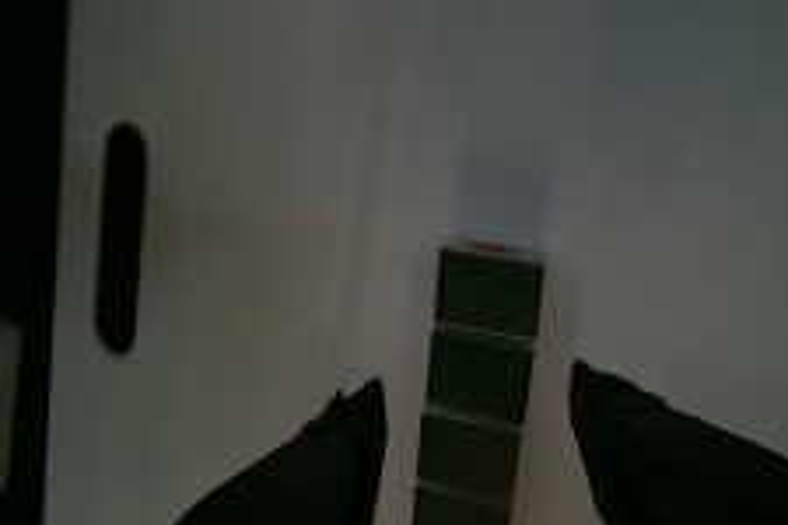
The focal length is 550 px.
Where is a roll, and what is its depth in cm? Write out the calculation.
Position in the image: (474, 397)
Edge pixels: (430, 398), (524, 409)
Apparent size = sqrt((524 - 430)^2 + (409 - 398)^2) = 95 px
True size: about 3.4 cm
Depth = focal length * true size / apparent size = 550 * 3.4 / 95 = 19.7 cm
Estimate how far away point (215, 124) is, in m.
0.218
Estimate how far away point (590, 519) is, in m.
0.218
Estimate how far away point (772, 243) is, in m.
0.197
